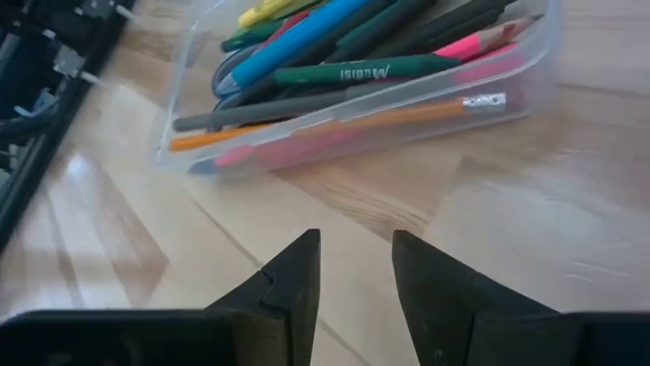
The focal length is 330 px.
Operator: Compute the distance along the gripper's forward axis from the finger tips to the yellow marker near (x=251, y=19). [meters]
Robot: Roughly 0.140 meters ahead of the tips.
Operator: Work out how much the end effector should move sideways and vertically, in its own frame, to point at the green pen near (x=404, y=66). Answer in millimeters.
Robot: To line the gripper up with the green pen near (x=404, y=66) in its own frame, it should move 21 millimeters right and 54 millimeters up.
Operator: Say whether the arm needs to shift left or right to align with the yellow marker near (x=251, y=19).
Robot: Should be left.
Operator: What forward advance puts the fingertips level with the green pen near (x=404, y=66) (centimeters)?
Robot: The green pen near (x=404, y=66) is 4.9 centimeters ahead.
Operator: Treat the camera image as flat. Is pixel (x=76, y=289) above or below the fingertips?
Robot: Pixel (x=76, y=289) appears below the fingertips in the camera image.
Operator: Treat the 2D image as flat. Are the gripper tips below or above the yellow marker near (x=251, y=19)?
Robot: In the 2D image, the gripper tips are below the yellow marker near (x=251, y=19).
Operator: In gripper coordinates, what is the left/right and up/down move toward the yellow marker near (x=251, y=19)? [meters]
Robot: The gripper should go 0.059 meters left and 0.081 meters up.
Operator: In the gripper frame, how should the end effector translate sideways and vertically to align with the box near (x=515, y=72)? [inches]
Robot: The in-plane displacement from the gripper axis to the box near (x=515, y=72) amounts to 2.3 inches right and 2.1 inches up.
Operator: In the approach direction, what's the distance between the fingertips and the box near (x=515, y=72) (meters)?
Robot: 0.033 meters ahead.
